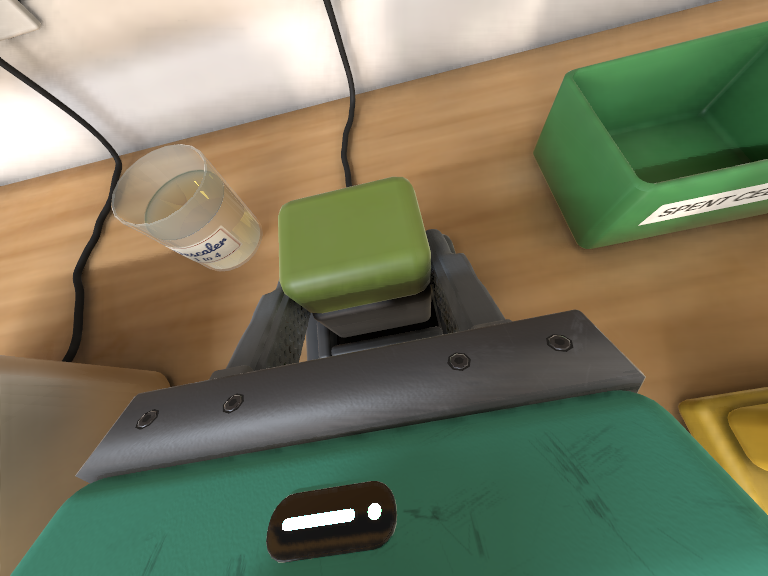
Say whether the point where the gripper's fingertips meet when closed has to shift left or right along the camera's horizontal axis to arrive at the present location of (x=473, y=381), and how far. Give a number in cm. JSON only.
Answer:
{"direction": "right", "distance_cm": 2.7}

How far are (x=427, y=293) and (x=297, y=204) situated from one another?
0.226ft

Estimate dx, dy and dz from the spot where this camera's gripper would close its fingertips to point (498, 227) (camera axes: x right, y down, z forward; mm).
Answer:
(107, -36, 87)

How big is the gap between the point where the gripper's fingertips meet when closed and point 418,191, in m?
0.14

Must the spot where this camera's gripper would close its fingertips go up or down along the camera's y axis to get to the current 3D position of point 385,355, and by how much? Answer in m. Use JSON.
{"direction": "down", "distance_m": 0.030}

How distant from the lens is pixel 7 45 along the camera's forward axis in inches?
9.78

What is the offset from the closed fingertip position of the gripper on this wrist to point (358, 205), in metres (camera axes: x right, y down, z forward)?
(0.000, -0.018, -0.041)

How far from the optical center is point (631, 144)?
0.24 meters

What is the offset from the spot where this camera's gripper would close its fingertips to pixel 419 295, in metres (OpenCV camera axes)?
(0.027, 0.018, -0.020)

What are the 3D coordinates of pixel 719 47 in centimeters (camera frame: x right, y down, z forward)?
(23.2, -16.7, 19.5)

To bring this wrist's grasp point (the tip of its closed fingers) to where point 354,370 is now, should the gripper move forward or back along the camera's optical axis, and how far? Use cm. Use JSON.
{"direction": "back", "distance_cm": 8.9}

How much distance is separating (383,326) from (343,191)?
82 mm

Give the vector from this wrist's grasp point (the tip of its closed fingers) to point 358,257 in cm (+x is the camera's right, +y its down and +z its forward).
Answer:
(0.1, 0.4, -4.9)

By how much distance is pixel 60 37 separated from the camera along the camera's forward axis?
0.25 meters

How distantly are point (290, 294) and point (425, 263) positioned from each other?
52mm

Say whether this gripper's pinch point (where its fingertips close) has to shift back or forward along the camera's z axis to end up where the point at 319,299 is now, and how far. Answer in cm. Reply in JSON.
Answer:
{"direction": "back", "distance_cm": 4.1}

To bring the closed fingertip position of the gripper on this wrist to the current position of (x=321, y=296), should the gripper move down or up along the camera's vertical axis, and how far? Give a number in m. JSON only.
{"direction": "down", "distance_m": 0.018}

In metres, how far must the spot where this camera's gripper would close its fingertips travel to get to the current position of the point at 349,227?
0.04

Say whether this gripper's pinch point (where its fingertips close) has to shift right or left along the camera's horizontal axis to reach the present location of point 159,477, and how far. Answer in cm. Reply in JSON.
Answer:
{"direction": "left", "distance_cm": 3.2}

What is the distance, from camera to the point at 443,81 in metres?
0.32
